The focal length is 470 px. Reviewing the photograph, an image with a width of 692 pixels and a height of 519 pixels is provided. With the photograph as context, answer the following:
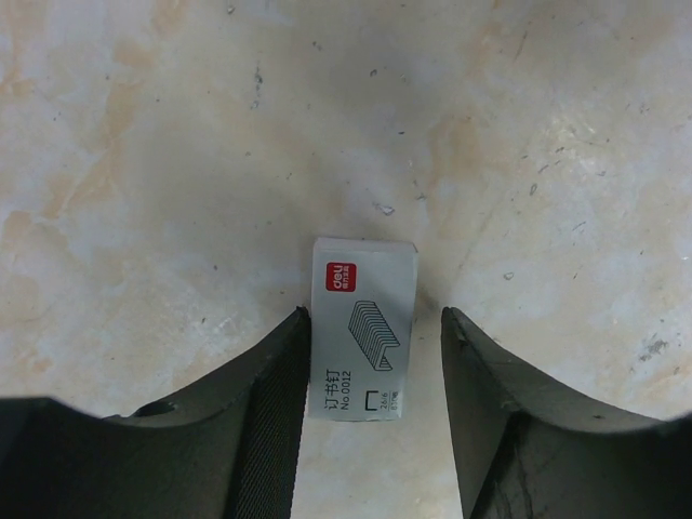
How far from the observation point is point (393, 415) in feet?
0.476

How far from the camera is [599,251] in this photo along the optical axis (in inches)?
5.83

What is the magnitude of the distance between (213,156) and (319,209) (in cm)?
3.5

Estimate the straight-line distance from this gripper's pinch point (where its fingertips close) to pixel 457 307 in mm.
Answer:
28

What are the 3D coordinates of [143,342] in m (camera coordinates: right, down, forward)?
(-0.066, 0.027, 0.158)

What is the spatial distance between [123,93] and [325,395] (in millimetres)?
107

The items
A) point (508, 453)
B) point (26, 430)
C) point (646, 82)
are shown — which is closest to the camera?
point (26, 430)

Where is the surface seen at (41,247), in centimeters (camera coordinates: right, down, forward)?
(-9.4, -0.4, 15.0)

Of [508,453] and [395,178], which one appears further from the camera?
[395,178]

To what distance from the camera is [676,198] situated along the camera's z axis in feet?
0.471

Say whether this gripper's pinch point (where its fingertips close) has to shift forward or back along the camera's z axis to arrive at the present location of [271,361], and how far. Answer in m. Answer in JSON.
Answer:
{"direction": "back", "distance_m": 0.050}

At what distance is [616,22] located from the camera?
0.431ft

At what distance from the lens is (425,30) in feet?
0.437

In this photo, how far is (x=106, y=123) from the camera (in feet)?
0.463

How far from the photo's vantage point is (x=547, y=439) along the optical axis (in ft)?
0.191

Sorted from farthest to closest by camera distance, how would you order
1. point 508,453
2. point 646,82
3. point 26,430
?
1. point 646,82
2. point 508,453
3. point 26,430

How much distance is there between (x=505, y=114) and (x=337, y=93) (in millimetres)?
51

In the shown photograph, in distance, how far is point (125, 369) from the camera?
0.525 ft

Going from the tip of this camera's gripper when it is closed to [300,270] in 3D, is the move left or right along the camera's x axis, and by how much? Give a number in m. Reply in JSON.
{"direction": "left", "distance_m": 0.025}

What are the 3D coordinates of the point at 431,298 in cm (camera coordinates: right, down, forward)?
(2.9, 1.3, 15.3)

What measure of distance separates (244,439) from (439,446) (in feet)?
0.375

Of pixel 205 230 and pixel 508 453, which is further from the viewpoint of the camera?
pixel 205 230

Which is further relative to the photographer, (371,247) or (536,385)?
(371,247)

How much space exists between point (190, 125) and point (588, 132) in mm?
121

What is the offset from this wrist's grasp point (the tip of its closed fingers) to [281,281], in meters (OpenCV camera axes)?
(-0.031, -0.012, 0.003)

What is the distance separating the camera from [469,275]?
151 millimetres
